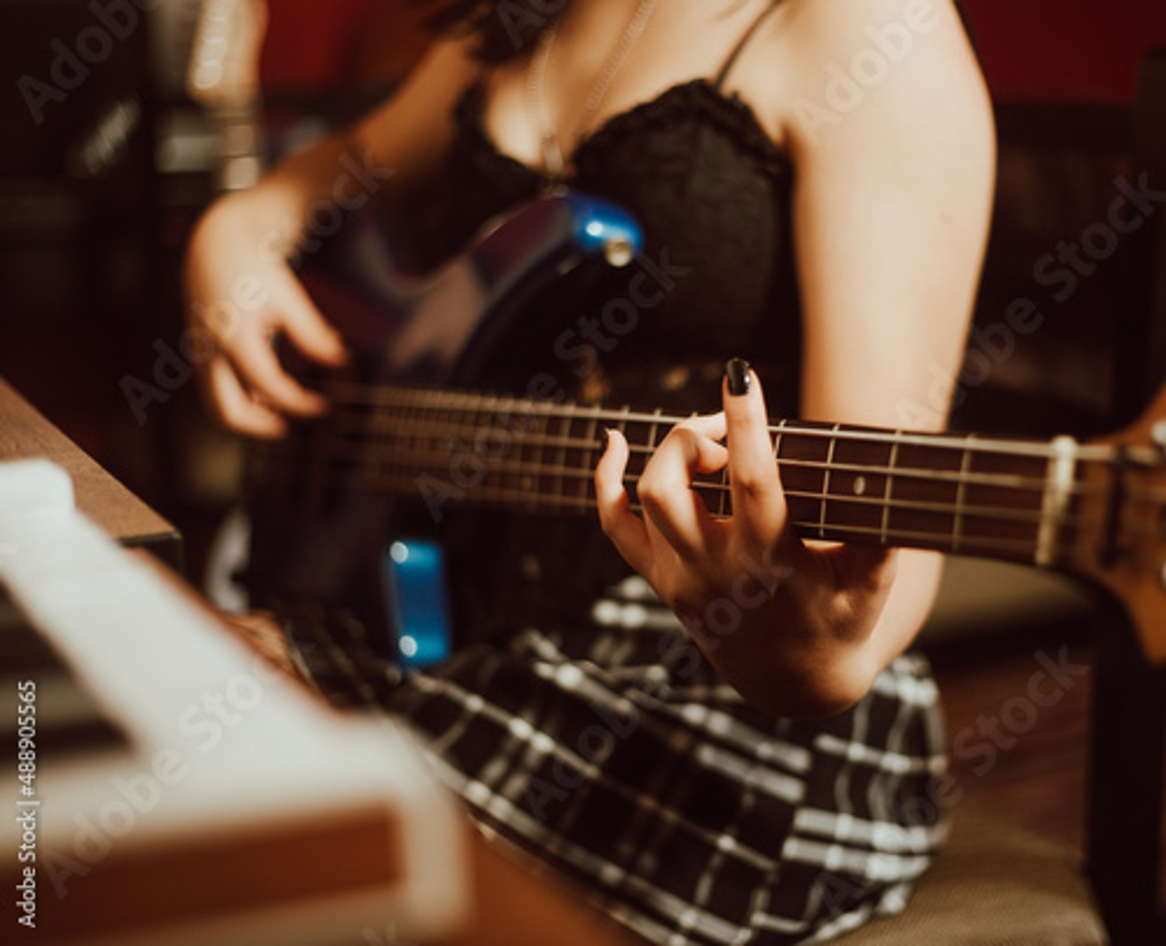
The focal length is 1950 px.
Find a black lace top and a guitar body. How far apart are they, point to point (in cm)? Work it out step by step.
Black lace top: pixel (686, 238), depth ~ 166.8 cm
Guitar body: pixel (418, 353), depth ~ 198.3 cm
Gap across the image ~ 26.8 cm
Depth gap = 198.3 - 166.8 = 31.5 cm
Distance = sqrt(gap across the image**2 + depth gap**2) = sqrt(26.8**2 + 31.5**2) = 41.4 cm
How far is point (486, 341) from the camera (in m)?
1.864
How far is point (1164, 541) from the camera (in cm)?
127.3
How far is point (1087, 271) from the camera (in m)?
1.728
